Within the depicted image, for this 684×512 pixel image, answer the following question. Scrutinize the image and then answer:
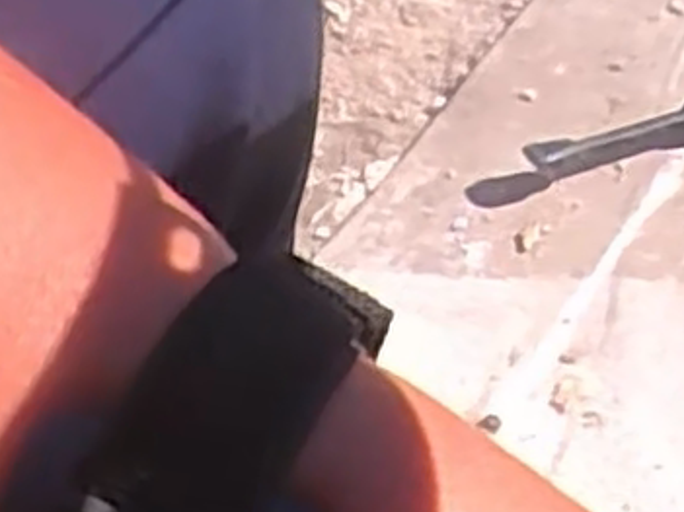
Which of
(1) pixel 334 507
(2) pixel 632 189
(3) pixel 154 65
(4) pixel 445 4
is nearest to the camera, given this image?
(1) pixel 334 507

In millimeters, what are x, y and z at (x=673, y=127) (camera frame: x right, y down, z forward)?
(196, -77, 786)

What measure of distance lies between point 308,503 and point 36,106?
67 mm

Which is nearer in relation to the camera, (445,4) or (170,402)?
(170,402)

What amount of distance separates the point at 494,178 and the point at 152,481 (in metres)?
0.652

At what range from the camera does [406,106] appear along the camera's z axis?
0.855 m

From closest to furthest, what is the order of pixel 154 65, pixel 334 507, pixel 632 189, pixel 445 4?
pixel 334 507 → pixel 154 65 → pixel 632 189 → pixel 445 4

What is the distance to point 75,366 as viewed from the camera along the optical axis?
0.514 feet

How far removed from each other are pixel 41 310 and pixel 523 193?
64.4 cm

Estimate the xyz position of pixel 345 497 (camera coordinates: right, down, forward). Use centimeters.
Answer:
(0.0, 2.8, 15.3)

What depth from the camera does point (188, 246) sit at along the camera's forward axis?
0.172 m

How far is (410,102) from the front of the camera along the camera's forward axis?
857mm

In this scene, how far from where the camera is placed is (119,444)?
0.498 feet

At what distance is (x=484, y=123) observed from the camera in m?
0.825

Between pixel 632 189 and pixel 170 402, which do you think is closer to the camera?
pixel 170 402

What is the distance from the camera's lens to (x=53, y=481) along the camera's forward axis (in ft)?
0.494

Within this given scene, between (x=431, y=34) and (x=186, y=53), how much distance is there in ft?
2.149

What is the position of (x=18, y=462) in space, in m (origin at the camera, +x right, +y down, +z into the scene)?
(-0.036, 0.023, 0.152)

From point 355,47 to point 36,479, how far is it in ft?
2.519

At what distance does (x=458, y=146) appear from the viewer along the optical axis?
2.672 ft

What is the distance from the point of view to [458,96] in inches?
33.11

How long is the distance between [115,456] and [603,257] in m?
0.613

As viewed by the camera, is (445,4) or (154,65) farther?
(445,4)
